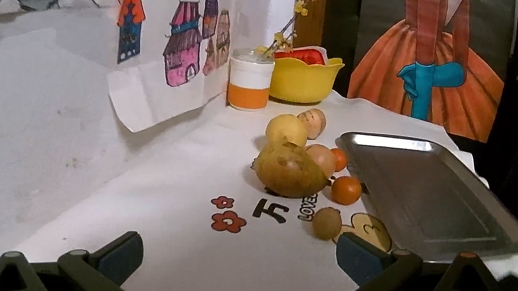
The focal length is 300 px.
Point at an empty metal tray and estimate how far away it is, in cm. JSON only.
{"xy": [429, 196], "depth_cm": 33.0}
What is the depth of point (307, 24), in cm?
71.9
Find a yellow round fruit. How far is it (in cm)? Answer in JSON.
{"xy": [286, 130], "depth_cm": 36.7}
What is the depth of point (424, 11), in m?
0.765
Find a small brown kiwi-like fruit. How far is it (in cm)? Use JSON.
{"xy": [327, 223], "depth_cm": 24.6}
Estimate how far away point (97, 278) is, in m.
0.075
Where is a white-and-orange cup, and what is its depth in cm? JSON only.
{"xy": [250, 84], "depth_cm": 53.9}
